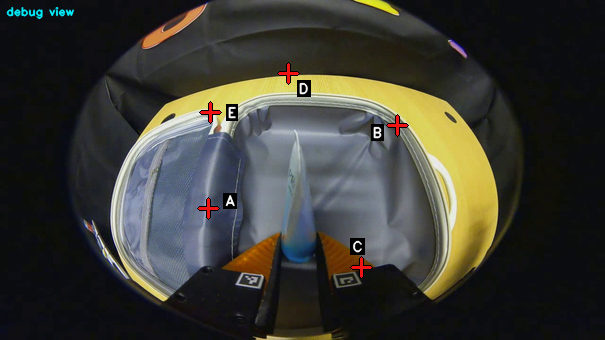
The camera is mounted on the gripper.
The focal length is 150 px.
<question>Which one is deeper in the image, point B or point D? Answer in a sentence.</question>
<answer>In terms of distance to the camera, between point D and point B the larger belongs to point D.</answer>
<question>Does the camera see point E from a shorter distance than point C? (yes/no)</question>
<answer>No</answer>
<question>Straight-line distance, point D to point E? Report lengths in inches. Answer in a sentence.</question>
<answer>In the real scene, point D and point E are separated by 10.6 inches, point to point.</answer>
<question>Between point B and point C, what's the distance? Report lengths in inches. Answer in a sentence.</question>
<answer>Point C lies at a distance from point B of about 6.4 inches.</answer>
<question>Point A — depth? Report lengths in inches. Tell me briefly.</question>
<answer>The camera is separated from point A by 3.5 inches.</answer>
